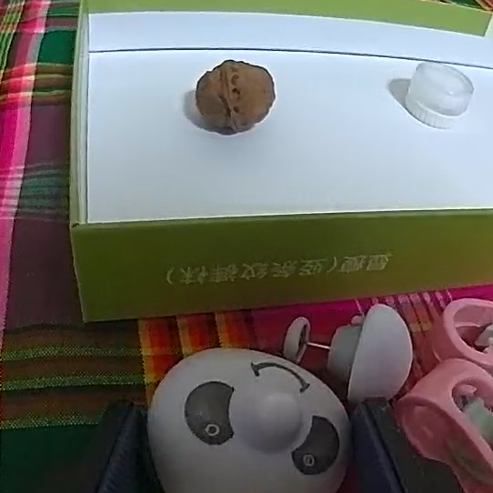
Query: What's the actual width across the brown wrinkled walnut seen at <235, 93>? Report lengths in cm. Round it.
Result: Around 3 cm across.
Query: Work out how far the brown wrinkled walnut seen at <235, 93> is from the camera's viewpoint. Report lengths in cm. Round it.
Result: Roughly 19 cm.
